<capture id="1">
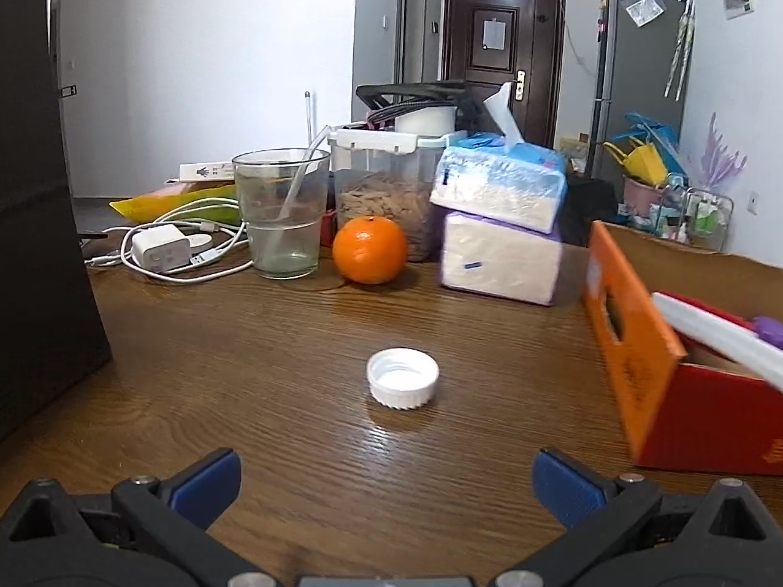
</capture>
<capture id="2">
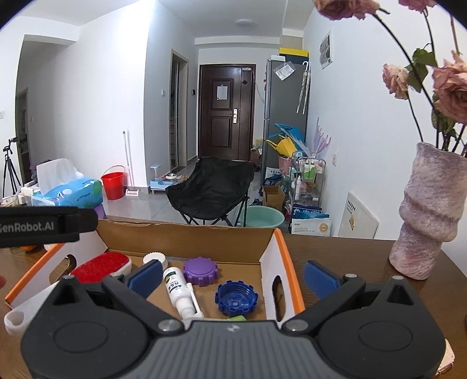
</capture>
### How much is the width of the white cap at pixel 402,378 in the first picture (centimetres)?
About 4.1 cm

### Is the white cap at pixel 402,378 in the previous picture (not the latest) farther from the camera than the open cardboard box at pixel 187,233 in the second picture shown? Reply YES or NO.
NO

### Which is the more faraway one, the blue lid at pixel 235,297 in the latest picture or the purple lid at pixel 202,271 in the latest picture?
The purple lid

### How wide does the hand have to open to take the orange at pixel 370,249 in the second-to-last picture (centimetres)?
About 6.2 cm

